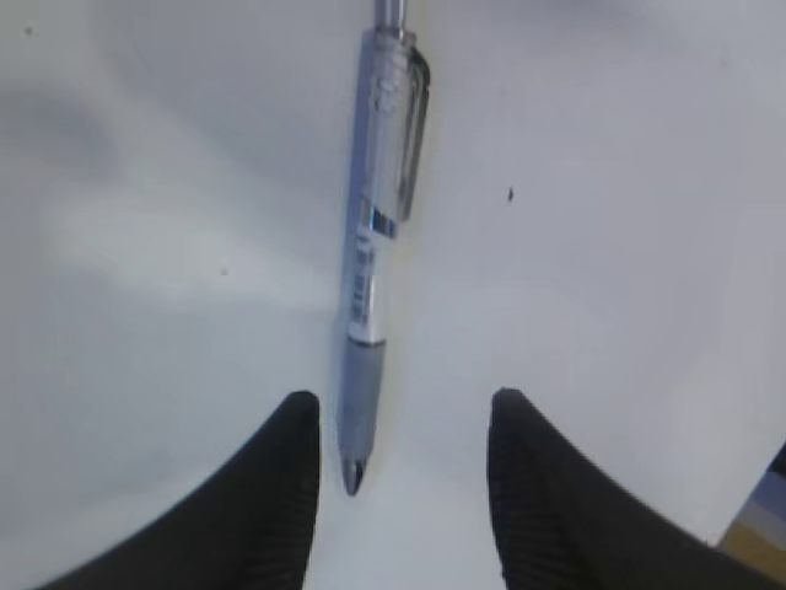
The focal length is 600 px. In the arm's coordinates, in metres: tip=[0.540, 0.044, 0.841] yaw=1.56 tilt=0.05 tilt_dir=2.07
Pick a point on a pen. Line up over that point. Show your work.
Pen: pixel (371, 258)
Spot straight below the gripper: (394, 312)
Offset right in the picture ≈ -0.006 m
Offset up in the picture ≈ 0.018 m
Picture right, in the arm's axes = (cos(yaw), sin(yaw)) = (cos(1.56), sin(1.56)) = (0.011, 1.000)
Picture up, in the arm's axes = (-sin(yaw), cos(yaw)) = (-1.000, 0.011)
Move = offset right × picture right + offset up × picture up = -0.006 × (0.011, 1.000) + 0.018 × (-1.000, 0.011) = (-0.018, -0.006) m
Goal = tip + move = (0.540, 0.044) + (-0.018, -0.006) = (0.522, 0.038) m
Length of the move = √((-0.018)² + (-0.006)²) = 0.019 m
Lined up already (within 0.02 m)? 0.019 < 0.02, so yes
